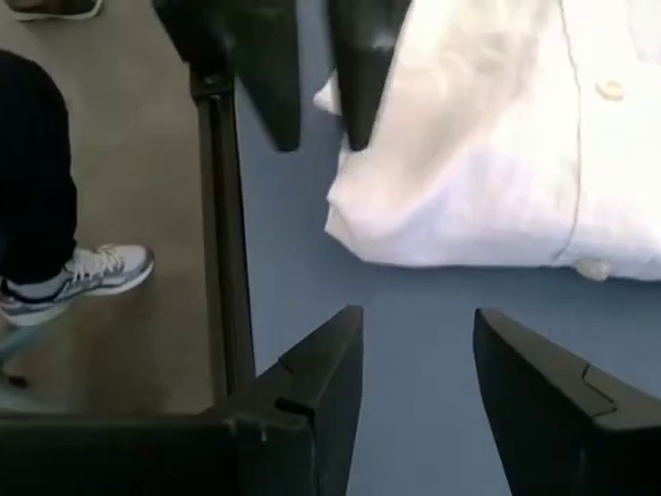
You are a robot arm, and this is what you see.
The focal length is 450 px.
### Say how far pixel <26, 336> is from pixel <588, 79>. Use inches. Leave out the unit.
40.7

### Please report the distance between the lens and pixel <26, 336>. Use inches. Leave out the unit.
35.9

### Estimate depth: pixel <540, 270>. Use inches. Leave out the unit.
8.2

